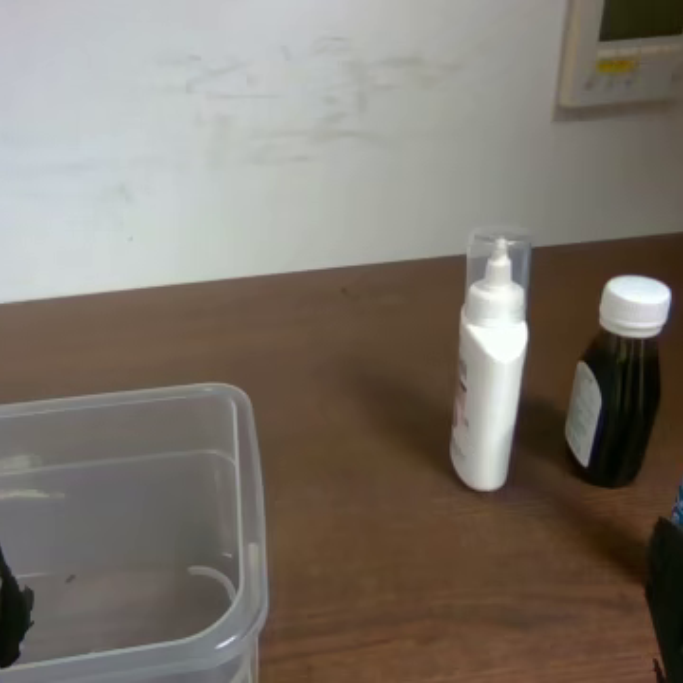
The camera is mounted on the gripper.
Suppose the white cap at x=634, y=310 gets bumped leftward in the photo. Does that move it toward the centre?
Yes.

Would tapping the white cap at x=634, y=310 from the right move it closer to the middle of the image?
Yes.

